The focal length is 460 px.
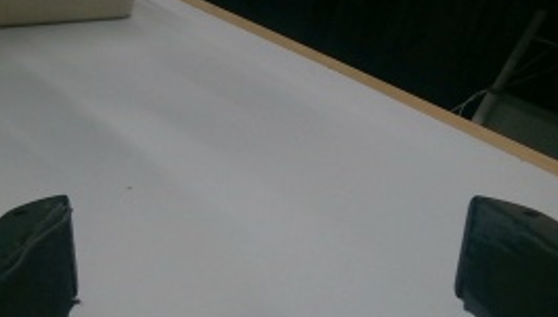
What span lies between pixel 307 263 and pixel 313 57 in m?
0.390

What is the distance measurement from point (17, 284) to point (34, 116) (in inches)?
9.65

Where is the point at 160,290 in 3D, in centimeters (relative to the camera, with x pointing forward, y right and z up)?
(19.0, -5.1, -5.7)

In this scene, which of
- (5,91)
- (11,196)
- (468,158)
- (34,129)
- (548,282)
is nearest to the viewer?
(548,282)

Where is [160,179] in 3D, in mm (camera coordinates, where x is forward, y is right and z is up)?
(257, -68, -12)

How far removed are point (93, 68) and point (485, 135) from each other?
0.394 meters

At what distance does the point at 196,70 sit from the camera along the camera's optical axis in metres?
0.404

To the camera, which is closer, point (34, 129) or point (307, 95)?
point (34, 129)

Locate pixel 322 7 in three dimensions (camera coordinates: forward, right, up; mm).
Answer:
(1593, 138, 506)

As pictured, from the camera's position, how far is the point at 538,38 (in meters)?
1.552

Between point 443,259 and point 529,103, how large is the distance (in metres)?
1.567

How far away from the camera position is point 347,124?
1.268 feet

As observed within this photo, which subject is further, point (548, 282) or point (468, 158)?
point (468, 158)

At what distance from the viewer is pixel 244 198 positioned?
26.3 centimetres

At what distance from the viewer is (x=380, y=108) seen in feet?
1.440

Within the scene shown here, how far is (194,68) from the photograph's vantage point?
0.409 meters

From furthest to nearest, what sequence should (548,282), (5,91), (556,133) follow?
(556,133), (5,91), (548,282)

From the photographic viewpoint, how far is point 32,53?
13.82 inches

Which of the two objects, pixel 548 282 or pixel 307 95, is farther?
pixel 307 95

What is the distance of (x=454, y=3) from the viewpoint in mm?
1616

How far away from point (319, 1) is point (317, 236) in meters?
1.454

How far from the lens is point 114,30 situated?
438 millimetres

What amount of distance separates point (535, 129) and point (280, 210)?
159.8 centimetres
